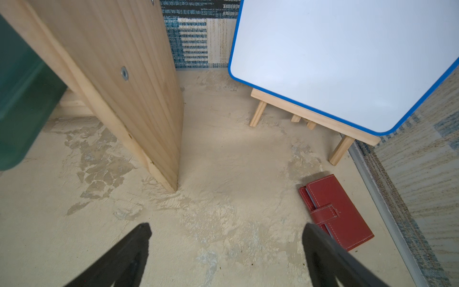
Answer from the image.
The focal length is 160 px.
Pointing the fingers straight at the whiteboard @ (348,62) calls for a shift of 0.18m to the right and 0.08m up.
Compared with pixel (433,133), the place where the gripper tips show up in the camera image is lower.
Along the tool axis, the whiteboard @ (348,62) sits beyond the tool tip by 0.20m.
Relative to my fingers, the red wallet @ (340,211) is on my right.
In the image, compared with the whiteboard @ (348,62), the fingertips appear lower.
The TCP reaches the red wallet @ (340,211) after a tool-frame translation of 0.19m to the right, 0.13m down and 0.13m forward.
